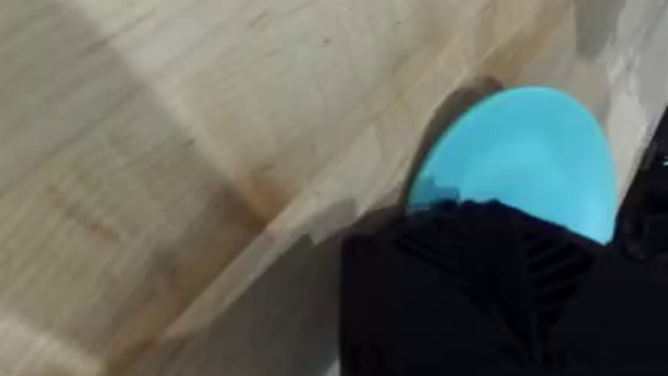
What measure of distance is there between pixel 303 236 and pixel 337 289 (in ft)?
0.092

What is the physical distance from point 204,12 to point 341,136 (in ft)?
0.193

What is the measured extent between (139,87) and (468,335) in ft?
0.302

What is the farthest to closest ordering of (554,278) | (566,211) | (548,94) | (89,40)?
(566,211) → (548,94) → (554,278) → (89,40)

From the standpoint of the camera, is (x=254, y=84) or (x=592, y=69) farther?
(x=592, y=69)

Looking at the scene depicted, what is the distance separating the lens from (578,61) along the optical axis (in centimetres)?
32.2

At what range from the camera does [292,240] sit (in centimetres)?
15.5

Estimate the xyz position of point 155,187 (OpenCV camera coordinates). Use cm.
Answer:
(-3.8, 0.0, 11.6)

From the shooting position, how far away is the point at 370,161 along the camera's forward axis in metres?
0.177

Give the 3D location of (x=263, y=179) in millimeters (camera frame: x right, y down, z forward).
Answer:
(-18, -2, 141)

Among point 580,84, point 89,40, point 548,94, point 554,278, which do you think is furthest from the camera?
point 580,84

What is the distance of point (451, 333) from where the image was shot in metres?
0.133

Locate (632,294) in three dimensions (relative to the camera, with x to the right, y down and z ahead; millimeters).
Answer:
(76, 27, 144)

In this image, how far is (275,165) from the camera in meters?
0.143

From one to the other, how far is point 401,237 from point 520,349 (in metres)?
0.049

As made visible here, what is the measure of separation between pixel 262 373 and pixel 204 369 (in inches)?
0.91

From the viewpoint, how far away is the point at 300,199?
6.05 inches

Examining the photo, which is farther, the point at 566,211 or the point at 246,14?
the point at 566,211

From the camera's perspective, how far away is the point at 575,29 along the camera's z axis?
1.004 feet

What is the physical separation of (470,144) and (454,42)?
38 mm

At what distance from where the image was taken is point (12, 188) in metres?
0.094

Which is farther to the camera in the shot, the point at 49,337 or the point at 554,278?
the point at 554,278

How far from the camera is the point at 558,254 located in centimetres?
16.1
